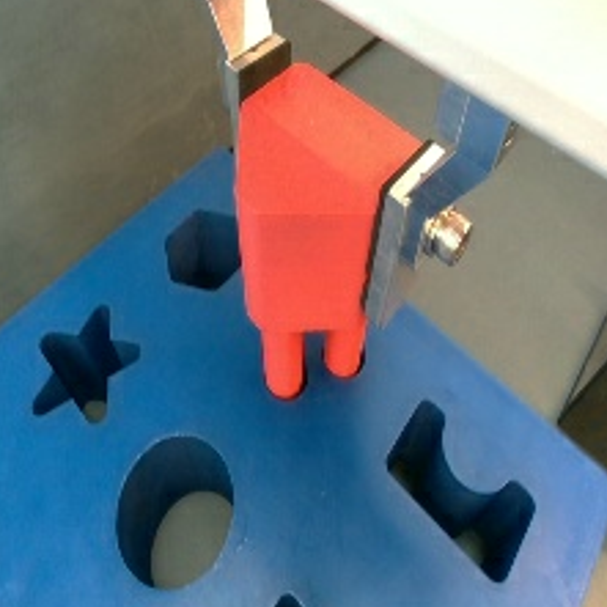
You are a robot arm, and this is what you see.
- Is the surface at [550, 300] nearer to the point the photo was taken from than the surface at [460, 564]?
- no
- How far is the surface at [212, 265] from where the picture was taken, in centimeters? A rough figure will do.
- 25 centimetres
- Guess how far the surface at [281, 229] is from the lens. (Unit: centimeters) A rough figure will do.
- 12 centimetres
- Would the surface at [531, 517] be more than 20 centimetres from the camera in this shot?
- no
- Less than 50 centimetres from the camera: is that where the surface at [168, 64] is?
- yes
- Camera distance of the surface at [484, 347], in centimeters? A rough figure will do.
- 25 centimetres
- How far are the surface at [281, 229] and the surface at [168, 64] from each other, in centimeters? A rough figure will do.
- 23 centimetres
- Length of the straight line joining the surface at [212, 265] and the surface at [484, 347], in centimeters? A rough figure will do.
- 16 centimetres
